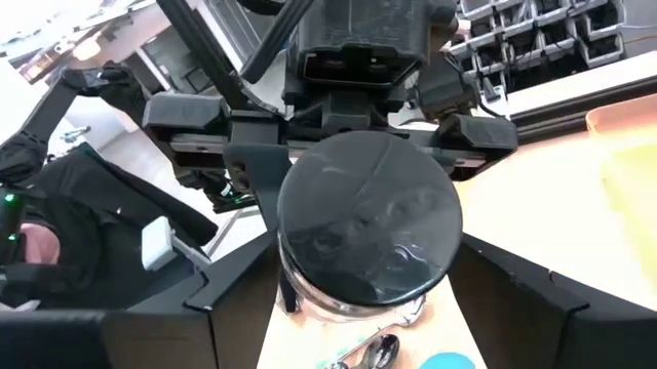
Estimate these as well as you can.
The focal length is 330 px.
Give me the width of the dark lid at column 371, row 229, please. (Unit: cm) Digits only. 4.4
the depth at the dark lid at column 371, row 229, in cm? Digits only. 7.8
